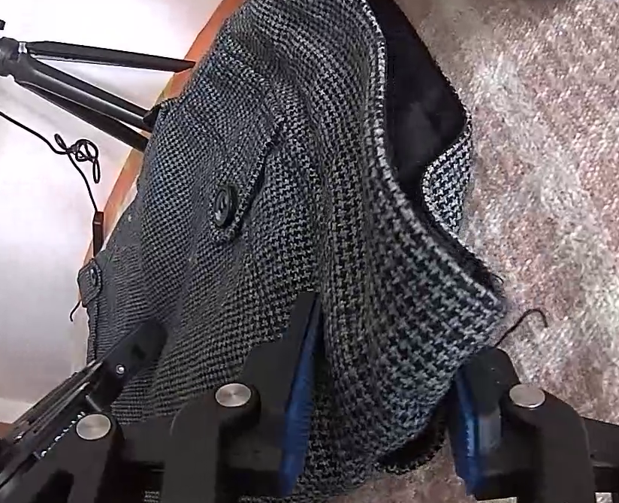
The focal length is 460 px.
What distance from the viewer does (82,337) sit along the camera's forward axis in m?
0.590

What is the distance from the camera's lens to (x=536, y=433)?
0.222 feet

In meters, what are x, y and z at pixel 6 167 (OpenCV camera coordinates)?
(-0.403, -0.094, 0.508)

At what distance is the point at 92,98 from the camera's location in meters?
0.358

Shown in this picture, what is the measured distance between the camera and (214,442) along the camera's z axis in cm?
7.1

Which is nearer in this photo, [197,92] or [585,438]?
[585,438]

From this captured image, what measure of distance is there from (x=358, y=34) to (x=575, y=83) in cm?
7.4

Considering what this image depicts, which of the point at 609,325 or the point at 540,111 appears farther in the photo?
the point at 540,111

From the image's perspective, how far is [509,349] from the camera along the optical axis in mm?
99

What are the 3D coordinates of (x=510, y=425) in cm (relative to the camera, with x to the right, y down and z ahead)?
(3.4, 3.2, 7.3)

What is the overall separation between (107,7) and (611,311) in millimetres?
450

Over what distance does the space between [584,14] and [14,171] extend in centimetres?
63.3

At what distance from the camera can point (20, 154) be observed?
49.7 centimetres

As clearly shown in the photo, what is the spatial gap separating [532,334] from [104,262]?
38.2 cm

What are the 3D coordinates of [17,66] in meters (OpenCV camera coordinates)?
(-0.262, -0.149, 0.324)

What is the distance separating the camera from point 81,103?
359mm

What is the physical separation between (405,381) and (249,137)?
5.48 inches

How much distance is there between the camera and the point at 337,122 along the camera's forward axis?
0.146 metres

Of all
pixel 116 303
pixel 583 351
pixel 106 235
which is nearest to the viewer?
pixel 583 351

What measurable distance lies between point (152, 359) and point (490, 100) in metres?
0.231

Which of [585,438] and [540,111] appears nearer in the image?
[585,438]

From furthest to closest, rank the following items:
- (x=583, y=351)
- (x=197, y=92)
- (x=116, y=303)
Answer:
(x=116, y=303), (x=197, y=92), (x=583, y=351)

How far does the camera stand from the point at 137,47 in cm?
40.6
